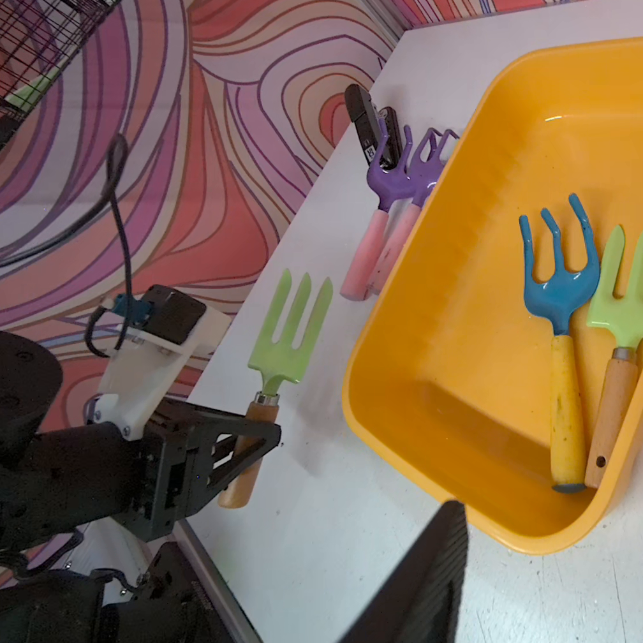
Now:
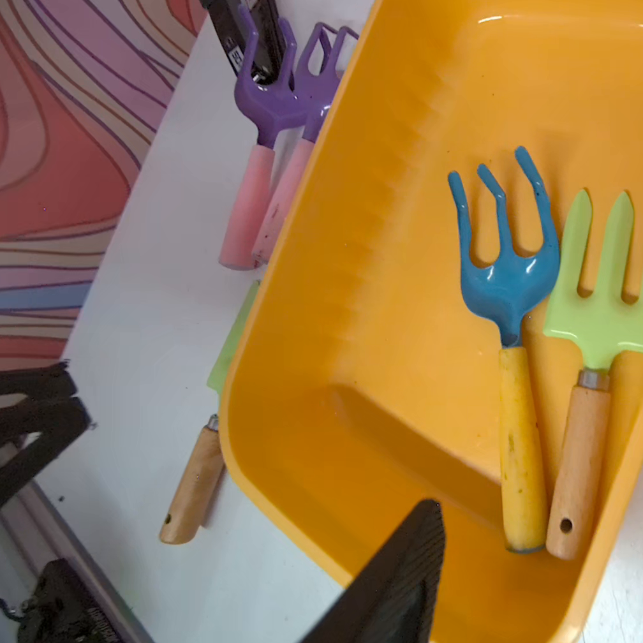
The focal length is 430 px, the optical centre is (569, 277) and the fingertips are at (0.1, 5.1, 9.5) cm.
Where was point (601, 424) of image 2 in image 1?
[630, 385]
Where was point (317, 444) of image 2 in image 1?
[406, 418]
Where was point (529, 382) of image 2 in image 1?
[574, 361]
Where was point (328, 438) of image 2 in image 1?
[413, 416]
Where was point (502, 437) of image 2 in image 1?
[552, 401]
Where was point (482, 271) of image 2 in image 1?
[540, 285]
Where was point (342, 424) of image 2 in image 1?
[424, 410]
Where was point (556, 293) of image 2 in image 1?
[596, 297]
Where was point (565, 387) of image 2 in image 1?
[602, 363]
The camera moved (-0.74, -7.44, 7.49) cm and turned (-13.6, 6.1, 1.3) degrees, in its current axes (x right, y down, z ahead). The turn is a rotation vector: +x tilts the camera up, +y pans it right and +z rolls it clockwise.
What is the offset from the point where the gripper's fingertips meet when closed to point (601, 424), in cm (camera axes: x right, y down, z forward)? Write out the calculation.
In image 1: (630, 385)
Lens distortion: small
With the camera's turn undone = (630, 385) rotated by (13.6, -6.1, -1.3) degrees = (584, 279)
Parallax in y = 279 - 424 = -145 px
Pixels from centre = 279 - 277 = 2 px
Depth = (focal length * move down - pixels from centre * move ahead) / parallax = (430 * (-7.44) - 2 * 7.49) / (-145) = (-3199.2 - 14.98) / (-145) = -3214.18 / (-145) = 22.2 cm
Right of the camera ~ 1.7 cm
Down from the camera ~ 7.1 cm
Offset = (right, down, depth) - fingertips = (1.7, 7.1, 22.2) - (0.1, 5.1, 9.5) = (1.6, 2.0, 12.7) cm
Is that point where the fingertips would close? no
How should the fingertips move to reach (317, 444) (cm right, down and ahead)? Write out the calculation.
In image 1: (406, 418)
Lens distortion: small
With the camera's turn undone = (406, 418) rotated by (13.6, -6.1, -1.3) degrees = (363, 319)
Parallax in y = 319 - 444 = -125 px
Pixels from centre = 319 - 277 = 42 px
Depth = (focal length * move down - pixels from centre * move ahead) / parallax = (430 * (-7.44) - 42 * 7.49) / (-125) = (-3199.2 - 314.58) / (-125) = -3513.78 / (-125) = 28.1 cm
Right of the camera ~ -16.4 cm
Down from the camera ~ 10.2 cm
Offset = (right, down, depth) - fingertips = (-16.4, 10.2, 28.1) - (0.1, 5.1, 9.5) = (-16.5, 5.1, 18.6) cm
Is that point where the fingertips would close? no
